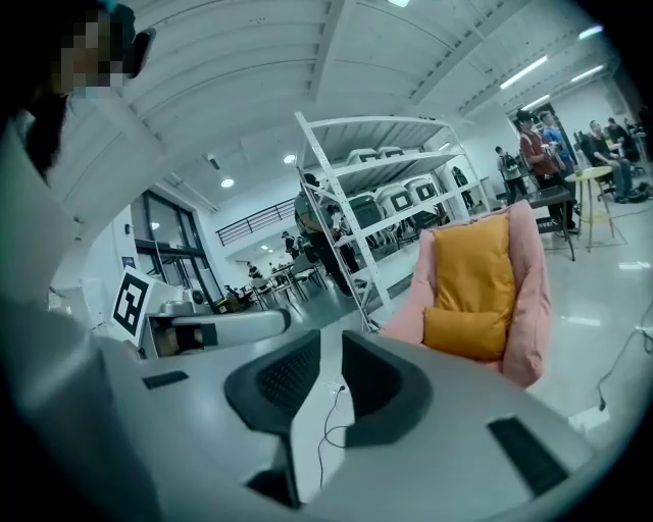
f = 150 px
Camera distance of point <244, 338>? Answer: 4.5 in
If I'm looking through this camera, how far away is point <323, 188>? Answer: 45.7 in
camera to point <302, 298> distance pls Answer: 123.3 in
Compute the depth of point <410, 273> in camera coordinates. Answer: 39.4 in
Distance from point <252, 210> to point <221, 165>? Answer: 86.3 in
